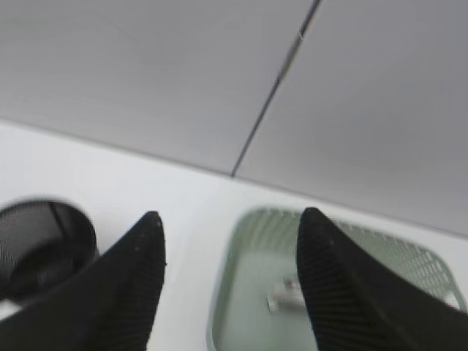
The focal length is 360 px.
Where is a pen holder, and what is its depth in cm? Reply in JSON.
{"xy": [44, 245], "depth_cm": 30.5}
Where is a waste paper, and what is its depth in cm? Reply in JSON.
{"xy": [287, 296], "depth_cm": 33.7}
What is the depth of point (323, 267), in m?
0.094
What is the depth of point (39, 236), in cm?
30.5
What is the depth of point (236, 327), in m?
0.323
